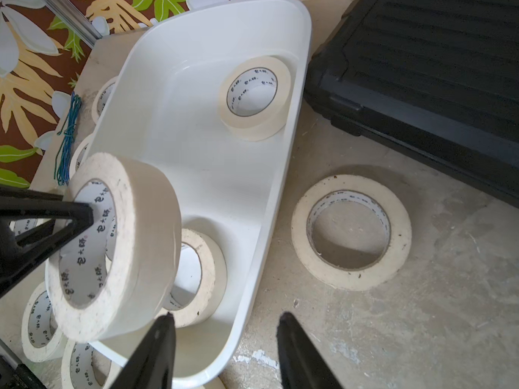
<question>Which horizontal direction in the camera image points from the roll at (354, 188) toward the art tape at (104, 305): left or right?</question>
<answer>Left.</answer>
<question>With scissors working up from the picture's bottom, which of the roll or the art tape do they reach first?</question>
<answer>The art tape.</answer>
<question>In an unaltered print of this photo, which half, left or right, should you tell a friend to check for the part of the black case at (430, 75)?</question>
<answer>Right.</answer>
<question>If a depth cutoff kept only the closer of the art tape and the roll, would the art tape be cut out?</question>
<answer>No.</answer>
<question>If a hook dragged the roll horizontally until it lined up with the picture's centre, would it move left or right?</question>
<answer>Left.</answer>
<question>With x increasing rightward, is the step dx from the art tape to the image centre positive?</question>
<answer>Yes.</answer>
